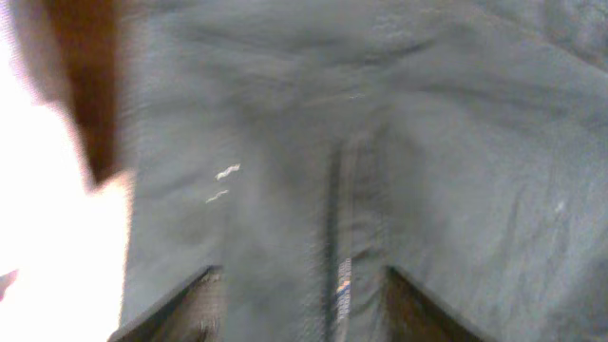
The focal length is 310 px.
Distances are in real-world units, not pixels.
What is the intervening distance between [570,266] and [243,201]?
0.913ft

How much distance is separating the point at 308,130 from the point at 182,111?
5.9 centimetres

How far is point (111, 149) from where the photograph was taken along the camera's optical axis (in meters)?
0.129

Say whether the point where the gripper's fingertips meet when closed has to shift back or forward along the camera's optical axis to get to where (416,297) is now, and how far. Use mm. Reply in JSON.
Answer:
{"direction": "back", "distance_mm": 24}

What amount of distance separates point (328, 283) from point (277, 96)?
0.356 ft

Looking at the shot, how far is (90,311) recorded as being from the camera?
0.457 feet

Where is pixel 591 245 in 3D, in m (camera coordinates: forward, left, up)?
(0.257, -0.242, -0.062)

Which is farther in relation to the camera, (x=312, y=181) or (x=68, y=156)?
(x=312, y=181)

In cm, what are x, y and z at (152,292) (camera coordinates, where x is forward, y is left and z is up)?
(14.7, 7.3, -5.8)

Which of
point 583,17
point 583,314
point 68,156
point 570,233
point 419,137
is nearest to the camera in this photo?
point 68,156

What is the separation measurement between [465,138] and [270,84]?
12.5cm

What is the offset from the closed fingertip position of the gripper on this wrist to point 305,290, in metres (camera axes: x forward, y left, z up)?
(0.079, -0.001, -0.033)

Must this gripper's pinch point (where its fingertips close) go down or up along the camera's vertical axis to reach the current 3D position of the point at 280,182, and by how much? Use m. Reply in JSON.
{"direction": "up", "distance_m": 0.028}

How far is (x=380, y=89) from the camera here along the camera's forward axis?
16.4 centimetres

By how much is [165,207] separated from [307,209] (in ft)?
0.227

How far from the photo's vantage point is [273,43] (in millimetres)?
141

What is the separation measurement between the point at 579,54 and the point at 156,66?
0.856 ft

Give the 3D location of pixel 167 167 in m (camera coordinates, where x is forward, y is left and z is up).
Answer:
(0.138, 0.061, 0.002)

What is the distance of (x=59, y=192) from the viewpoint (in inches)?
4.95

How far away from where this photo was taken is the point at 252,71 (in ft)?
0.462

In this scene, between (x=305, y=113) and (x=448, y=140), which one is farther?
(x=448, y=140)

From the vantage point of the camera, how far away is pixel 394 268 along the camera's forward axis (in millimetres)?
193

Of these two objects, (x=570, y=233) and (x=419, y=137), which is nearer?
(x=419, y=137)

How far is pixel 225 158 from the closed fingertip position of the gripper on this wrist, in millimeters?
73

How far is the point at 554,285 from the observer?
252 mm

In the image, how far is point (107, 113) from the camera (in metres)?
0.126

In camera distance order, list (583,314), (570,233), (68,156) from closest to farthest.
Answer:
(68,156)
(570,233)
(583,314)
